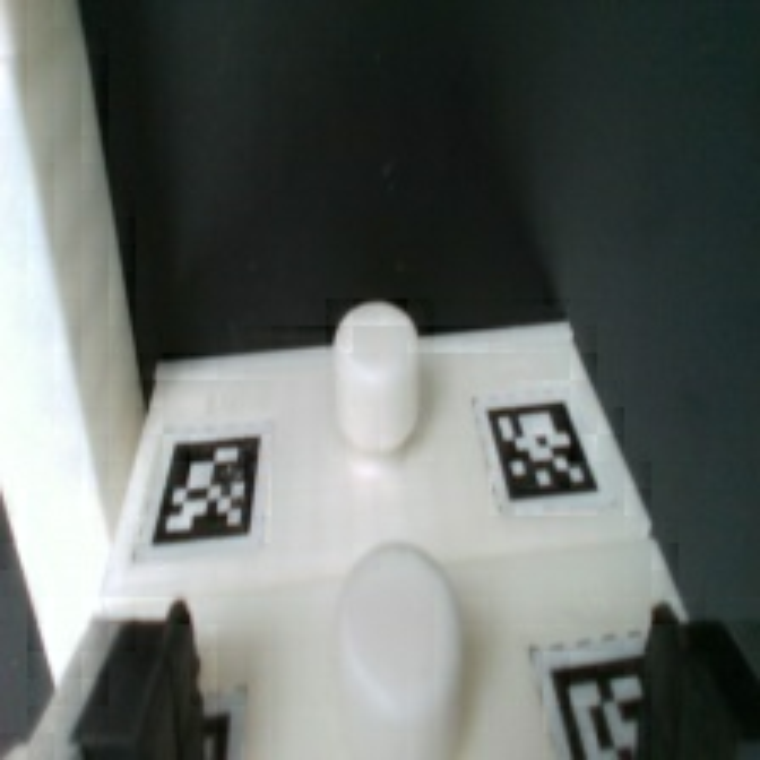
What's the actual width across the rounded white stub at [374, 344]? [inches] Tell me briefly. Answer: It measures about 0.7 in.
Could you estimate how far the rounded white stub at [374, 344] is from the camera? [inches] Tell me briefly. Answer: 4.5 in or so.
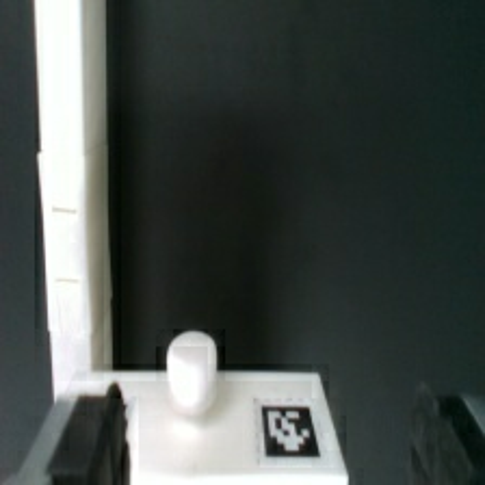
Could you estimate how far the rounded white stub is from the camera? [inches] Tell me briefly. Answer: 4.9 in or so.
